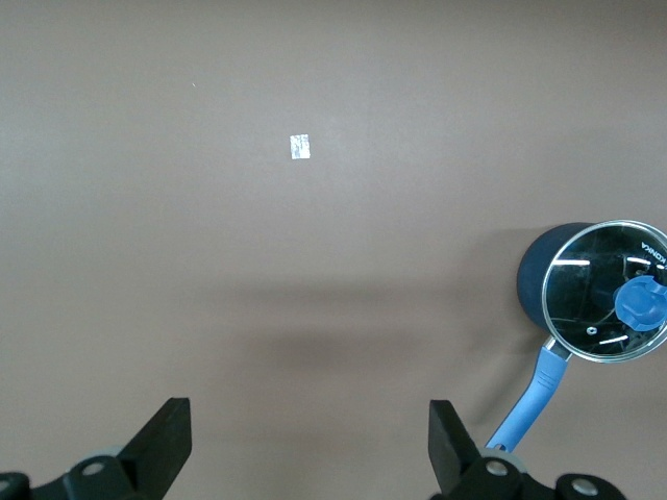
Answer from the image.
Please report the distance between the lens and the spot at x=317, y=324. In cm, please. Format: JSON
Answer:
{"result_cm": 56.3}
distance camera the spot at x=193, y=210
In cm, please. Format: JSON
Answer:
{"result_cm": 54.6}
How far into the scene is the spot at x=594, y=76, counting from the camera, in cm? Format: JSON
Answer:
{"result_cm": 51.9}
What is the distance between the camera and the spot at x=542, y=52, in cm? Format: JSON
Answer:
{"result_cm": 51.6}
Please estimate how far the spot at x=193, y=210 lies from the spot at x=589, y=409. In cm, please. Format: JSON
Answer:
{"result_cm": 62.5}
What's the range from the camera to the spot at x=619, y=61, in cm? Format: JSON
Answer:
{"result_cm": 51.6}
